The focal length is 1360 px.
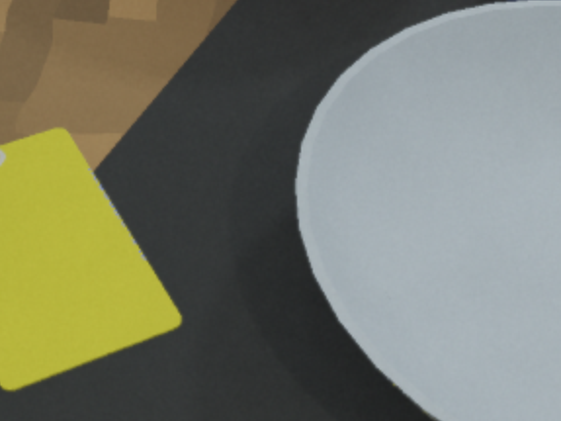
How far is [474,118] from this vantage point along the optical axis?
426 mm

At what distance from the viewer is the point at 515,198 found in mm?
419

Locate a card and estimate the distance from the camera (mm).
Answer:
[40, 257], 391 mm

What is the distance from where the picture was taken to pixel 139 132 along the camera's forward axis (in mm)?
430

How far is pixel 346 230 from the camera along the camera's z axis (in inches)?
15.03

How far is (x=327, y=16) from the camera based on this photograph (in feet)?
1.560

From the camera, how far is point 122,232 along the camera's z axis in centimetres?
40.0

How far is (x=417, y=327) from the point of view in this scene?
0.377 metres
